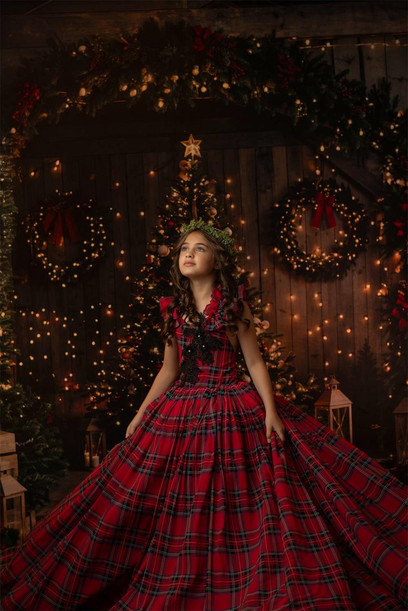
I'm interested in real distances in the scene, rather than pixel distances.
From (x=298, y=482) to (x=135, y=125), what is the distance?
359 cm

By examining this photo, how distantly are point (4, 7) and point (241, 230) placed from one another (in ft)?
8.58

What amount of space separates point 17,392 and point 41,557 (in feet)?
5.19

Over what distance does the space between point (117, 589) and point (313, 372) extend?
297 centimetres

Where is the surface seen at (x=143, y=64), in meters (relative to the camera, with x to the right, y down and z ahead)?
(-0.47, -1.84, 4.07)

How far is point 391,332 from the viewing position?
15.4ft

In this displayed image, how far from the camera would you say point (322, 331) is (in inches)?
190

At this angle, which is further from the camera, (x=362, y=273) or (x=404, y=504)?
(x=362, y=273)

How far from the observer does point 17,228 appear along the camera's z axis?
466 centimetres

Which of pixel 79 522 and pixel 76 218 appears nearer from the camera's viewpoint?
pixel 79 522

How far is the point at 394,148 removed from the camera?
14.6 ft

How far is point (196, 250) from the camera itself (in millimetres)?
2658

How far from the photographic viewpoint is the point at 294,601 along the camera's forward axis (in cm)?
187

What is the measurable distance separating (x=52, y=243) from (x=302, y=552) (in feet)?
11.6

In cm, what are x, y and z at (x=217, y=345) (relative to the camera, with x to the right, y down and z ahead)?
(6, 20, 260)

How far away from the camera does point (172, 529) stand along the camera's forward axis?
7.13 feet

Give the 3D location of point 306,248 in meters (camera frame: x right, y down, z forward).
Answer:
(0.92, -0.52, 4.80)

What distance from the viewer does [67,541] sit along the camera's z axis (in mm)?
2246

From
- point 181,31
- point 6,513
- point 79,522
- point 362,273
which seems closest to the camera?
point 79,522

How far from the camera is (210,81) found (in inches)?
165

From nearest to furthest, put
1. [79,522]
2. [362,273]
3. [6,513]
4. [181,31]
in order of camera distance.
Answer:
1. [79,522]
2. [6,513]
3. [181,31]
4. [362,273]

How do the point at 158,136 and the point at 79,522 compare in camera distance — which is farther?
the point at 158,136

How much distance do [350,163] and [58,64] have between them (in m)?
2.54
